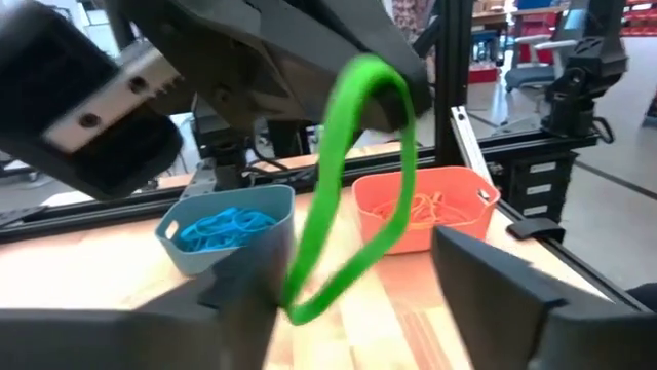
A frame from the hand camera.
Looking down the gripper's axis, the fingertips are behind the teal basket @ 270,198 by thirty-one centimetres.
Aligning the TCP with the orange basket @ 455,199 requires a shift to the right.
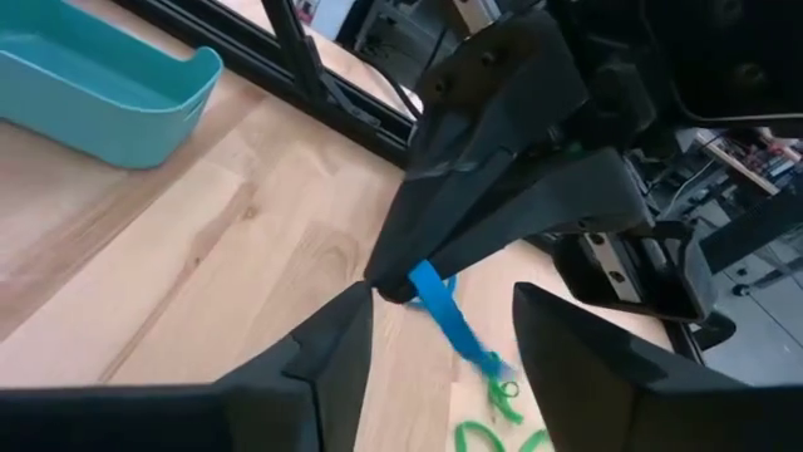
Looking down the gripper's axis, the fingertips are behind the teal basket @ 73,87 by thirteen centimetres.
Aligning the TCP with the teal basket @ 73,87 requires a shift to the left.
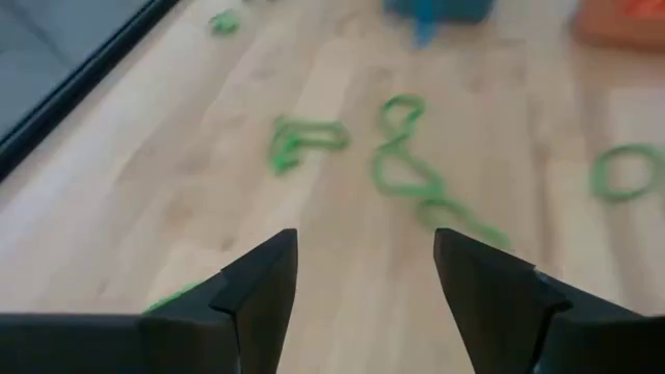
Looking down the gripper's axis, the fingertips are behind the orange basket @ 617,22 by thirty centimetres.
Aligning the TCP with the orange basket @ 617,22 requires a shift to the right.
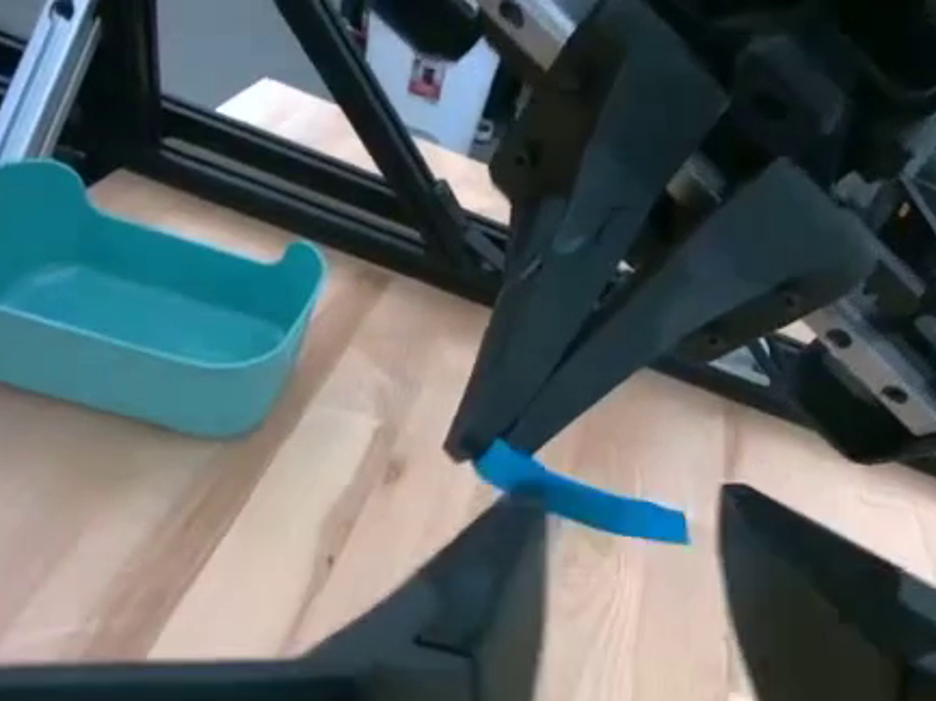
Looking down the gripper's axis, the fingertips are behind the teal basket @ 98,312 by twenty-four centimetres.
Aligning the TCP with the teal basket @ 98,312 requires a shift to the left.
